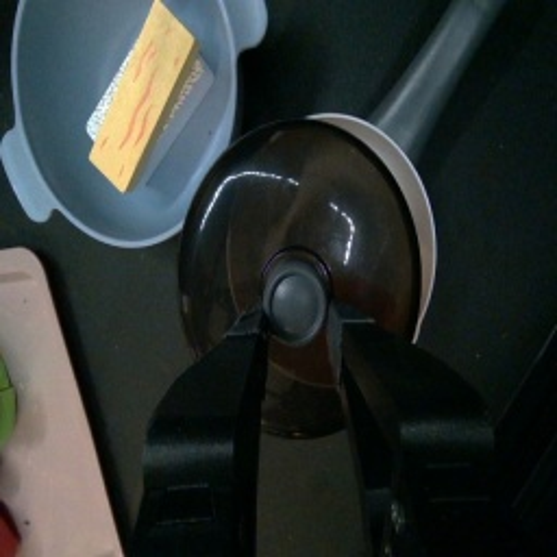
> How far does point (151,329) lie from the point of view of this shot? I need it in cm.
That's 28.1cm.
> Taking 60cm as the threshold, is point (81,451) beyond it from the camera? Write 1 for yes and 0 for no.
0
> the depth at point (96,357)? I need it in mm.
About 292mm.
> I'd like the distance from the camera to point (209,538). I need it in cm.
6.7cm or so.
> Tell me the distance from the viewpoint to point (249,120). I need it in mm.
Estimated at 255mm.
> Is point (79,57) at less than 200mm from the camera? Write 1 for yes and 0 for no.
0
